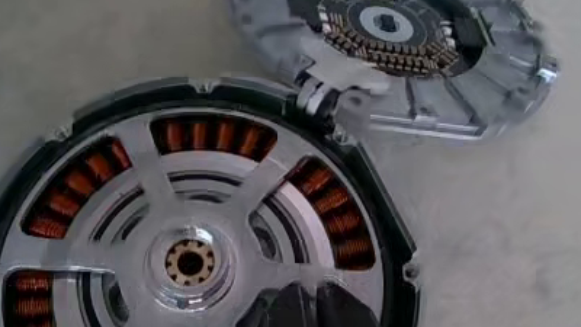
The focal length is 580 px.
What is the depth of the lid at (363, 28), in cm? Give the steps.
True span ≈ 9.0 cm
Opposite edges: (230, 3), (557, 65)
Span in pixels = √((557 − 230)² + (65 − 3)²) = 333 px
Depth = focal length × true span ÷ span in pixels = 580 × 9.0 ÷ 333 = 15.7 cm
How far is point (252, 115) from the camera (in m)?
0.12
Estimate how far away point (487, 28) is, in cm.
16.4
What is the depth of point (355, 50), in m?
0.15
